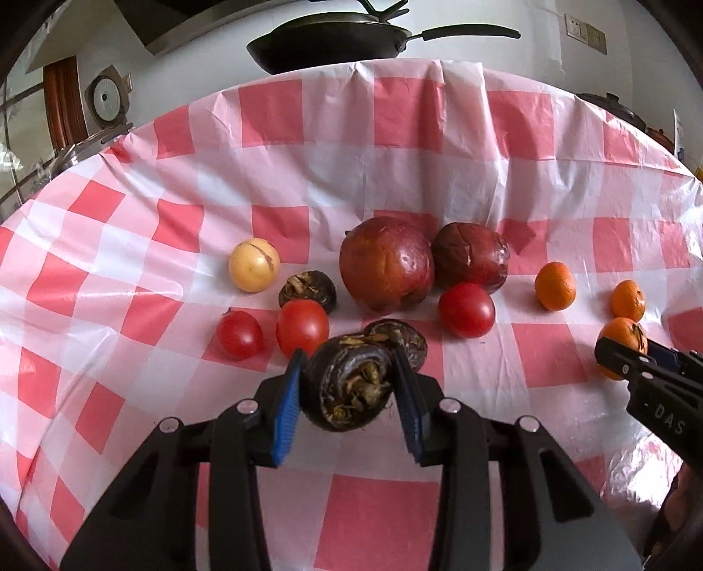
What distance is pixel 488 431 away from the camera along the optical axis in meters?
0.07

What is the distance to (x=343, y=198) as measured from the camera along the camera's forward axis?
221 millimetres

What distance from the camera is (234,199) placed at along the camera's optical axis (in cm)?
22.6

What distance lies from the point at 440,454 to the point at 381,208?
0.19 metres

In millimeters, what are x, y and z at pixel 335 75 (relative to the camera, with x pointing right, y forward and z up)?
(-11, 147, 151)

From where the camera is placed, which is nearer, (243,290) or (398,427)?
(398,427)

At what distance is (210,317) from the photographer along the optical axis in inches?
8.19

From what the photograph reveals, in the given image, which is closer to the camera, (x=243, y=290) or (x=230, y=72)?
(x=243, y=290)

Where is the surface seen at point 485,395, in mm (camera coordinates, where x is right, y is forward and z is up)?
(80, 139, -64)

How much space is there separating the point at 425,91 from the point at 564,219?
0.16 metres

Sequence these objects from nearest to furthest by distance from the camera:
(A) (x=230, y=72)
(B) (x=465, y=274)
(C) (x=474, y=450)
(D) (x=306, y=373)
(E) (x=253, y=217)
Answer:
(C) (x=474, y=450) < (D) (x=306, y=373) < (B) (x=465, y=274) < (E) (x=253, y=217) < (A) (x=230, y=72)

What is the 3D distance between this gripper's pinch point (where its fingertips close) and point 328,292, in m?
0.07

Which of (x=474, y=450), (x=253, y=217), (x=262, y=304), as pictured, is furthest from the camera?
(x=253, y=217)

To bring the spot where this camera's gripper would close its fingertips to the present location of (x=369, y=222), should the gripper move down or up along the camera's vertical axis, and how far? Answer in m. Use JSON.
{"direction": "up", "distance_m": 0.078}

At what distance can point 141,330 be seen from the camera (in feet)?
0.65

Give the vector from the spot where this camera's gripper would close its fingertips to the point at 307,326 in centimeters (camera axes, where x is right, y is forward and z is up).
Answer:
(-2.6, 2.8, 1.3)

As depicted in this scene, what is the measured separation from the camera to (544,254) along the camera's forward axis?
0.677 feet

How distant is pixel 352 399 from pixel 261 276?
14.3cm

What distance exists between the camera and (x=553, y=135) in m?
0.14

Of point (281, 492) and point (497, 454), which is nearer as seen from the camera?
point (497, 454)

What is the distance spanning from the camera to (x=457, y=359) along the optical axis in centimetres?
16.2

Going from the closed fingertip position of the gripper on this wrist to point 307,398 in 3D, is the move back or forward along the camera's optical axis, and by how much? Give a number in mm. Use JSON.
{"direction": "back", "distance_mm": 32}

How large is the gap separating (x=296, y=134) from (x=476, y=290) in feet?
0.58

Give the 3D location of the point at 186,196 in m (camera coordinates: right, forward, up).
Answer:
(-0.167, 0.225, 0.094)

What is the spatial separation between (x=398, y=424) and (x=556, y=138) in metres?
0.23

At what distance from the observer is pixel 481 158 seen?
0.532 ft

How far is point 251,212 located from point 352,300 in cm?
12.5
